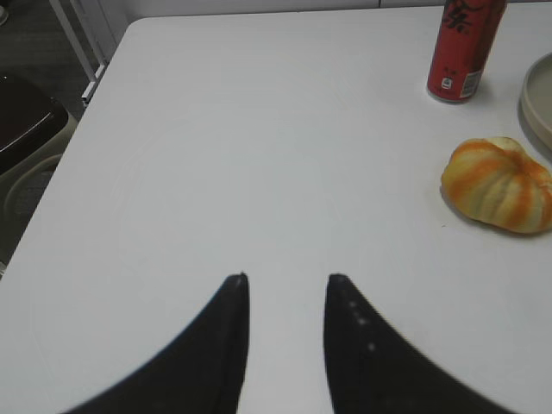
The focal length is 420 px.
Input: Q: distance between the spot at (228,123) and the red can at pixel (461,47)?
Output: 25.3 cm
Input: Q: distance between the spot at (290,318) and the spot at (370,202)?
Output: 13.4 cm
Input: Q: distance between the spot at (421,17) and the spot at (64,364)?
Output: 57.5 cm
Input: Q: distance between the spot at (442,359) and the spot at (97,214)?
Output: 33.1 cm
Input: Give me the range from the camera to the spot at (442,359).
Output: 30.9 cm
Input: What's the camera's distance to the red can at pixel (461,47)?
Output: 42.0 cm
